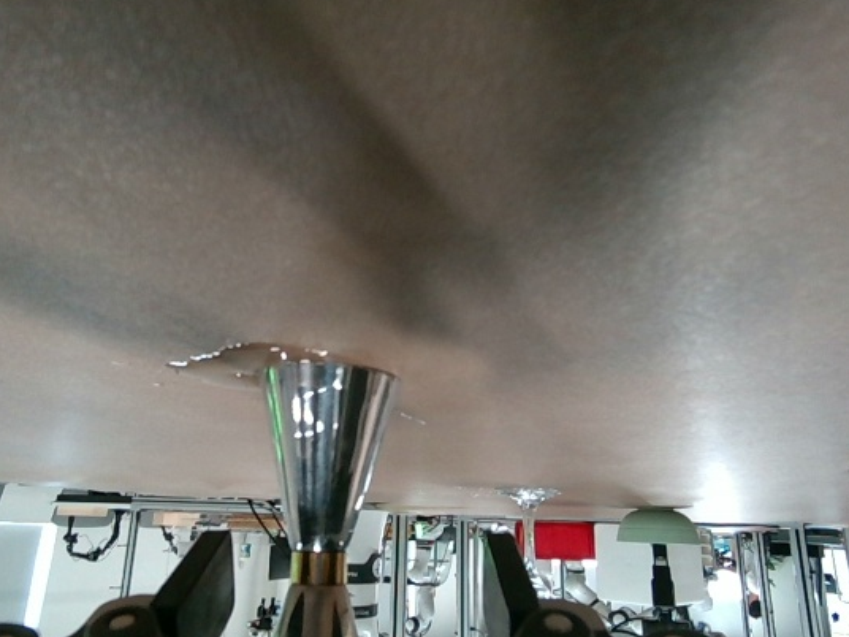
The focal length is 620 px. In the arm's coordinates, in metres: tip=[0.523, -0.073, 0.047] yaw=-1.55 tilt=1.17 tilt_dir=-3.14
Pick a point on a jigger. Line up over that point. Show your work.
Jigger: at (325, 457)
Going straight down, the gripper lands at: (356, 582)
Offset right in the picture ≈ -0.009 m
Offset up in the picture ≈ 0.010 m
Picture right, in the arm's axes = (cos(yaw), sin(yaw)) = (cos(-1.55), sin(-1.55)) = (0.021, -1.000)
Picture up, in the arm's axes = (-sin(yaw), cos(yaw)) = (1.000, 0.021)
Move = offset right * picture right + offset up * picture up = -0.009 * (0.021, -1.000) + 0.010 * (1.000, 0.021) = (0.010, 0.009) m
New position = tip + move = (0.523, -0.073) + (0.010, 0.009) = (0.533, -0.064) m
Length of the move = sqrt(0.010^2 + 0.009^2) = 0.013 m
Lined up before moving (within 0.02 m)? 0.013 < 0.02, so yes
